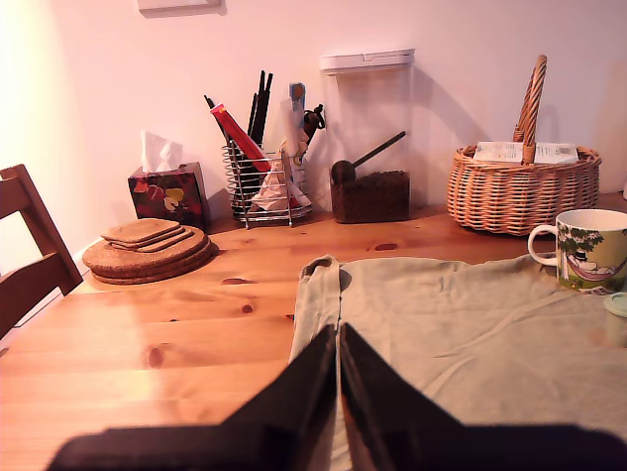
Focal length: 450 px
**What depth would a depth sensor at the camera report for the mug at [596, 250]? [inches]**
18.9 inches

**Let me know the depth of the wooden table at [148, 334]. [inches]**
20.9 inches

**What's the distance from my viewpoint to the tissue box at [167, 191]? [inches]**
31.7 inches

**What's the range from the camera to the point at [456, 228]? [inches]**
30.3 inches

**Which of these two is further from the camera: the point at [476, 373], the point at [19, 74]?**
the point at [19, 74]

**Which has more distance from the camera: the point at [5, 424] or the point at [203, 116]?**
the point at [203, 116]

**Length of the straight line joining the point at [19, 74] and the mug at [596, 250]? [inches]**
38.6 inches

